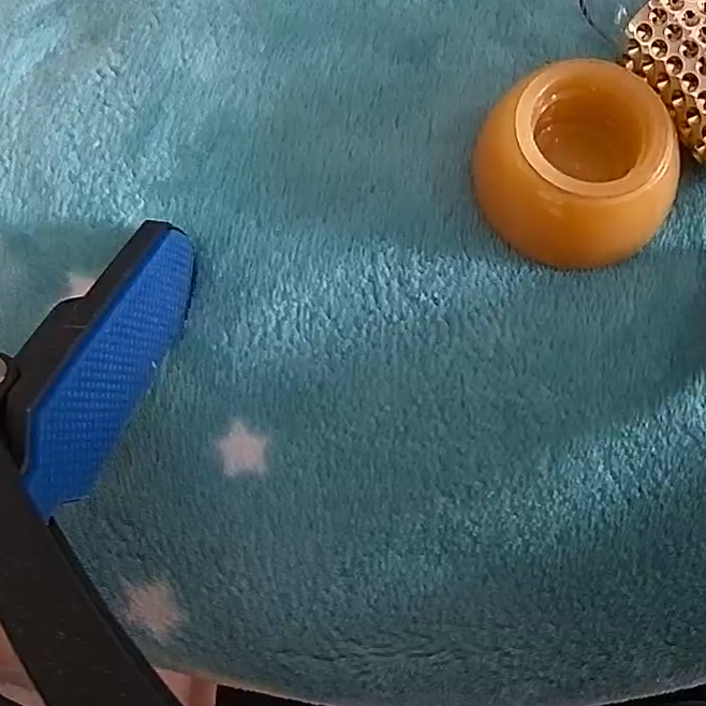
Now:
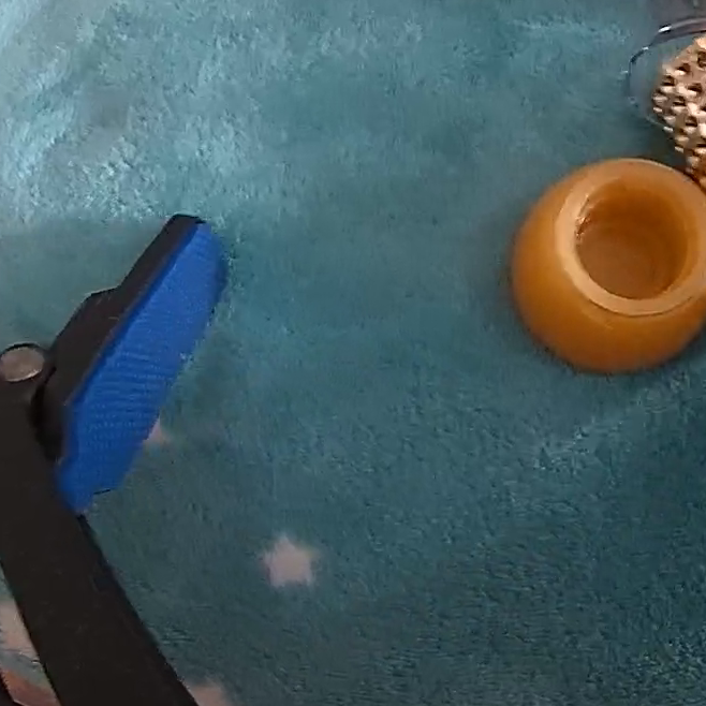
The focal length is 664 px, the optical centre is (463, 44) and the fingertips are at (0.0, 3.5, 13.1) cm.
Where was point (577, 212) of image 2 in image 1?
[535, 104]
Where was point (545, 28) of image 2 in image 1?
out of view
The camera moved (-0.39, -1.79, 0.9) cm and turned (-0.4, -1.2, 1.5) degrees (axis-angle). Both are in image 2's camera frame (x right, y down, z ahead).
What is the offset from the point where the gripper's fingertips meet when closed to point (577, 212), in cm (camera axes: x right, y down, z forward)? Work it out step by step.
In image 1: (535, 104)
Lens distortion: small
With the camera's turn undone = (535, 104) rotated by (0.4, 1.2, -1.5) degrees = (551, 97)
Disparity in y = 97 - 212 = -115 px
Pixels from centre = 97 - 44 = 53 px
Depth = (focal length * move down - pixels from centre * move ahead) / disparity = (664 * (-1.79) - 53 * 0.9) / (-115) = (-1188.56 - 47.7) / (-115) = -1236.26 / (-115) = 10.8 cm
Right of the camera = (x - centre x) * depth / focal length = (577 - 463) * 10.8 / 664 = 1.9 cm
Down from the camera = (y - centre y) * depth / focal length = (212 - 44) * 10.8 / 664 = 2.7 cm
Offset = (right, down, depth) - fingertips = (1.9, 2.7, 10.8) - (0.0, 3.5, 13.1) = (1.9, -0.8, -2.3) cm
Is that point where the fingertips would close? maybe
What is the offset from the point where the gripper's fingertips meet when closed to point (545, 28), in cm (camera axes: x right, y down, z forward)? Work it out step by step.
In image 1: out of view, so can't triangulate
Depth ≈ 14.4 cm
Right of the camera = (x - centre x) * depth / focal length = (545 - 463) * 14.4 / 664 = 1.8 cm
Down from the camera = (y - centre y) * depth / focal length = (28 - 44) * 14.4 / 664 = -0.3 cm
Offset = (right, down, depth) - fingertips = (1.8, -0.3, 14.4) - (0.0, 3.5, 13.1) = (1.8, -3.8, 1.3) cm
Is that point where the fingertips would close? no
